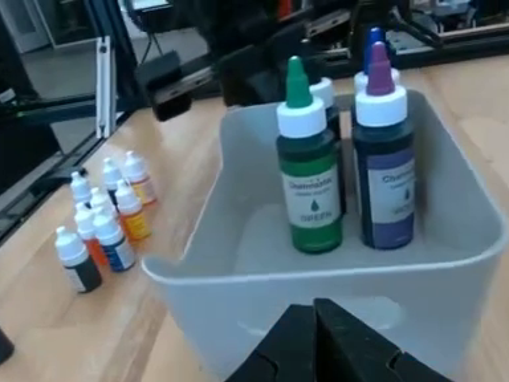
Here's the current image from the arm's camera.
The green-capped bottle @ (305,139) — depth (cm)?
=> 23.3 cm
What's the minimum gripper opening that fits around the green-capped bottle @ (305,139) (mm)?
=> 31 mm
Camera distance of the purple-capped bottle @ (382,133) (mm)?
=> 231 mm
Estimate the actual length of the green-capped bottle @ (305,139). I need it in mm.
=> 113 mm
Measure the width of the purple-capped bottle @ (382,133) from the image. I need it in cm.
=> 3.0 cm
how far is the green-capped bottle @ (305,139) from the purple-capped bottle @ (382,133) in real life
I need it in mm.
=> 41 mm
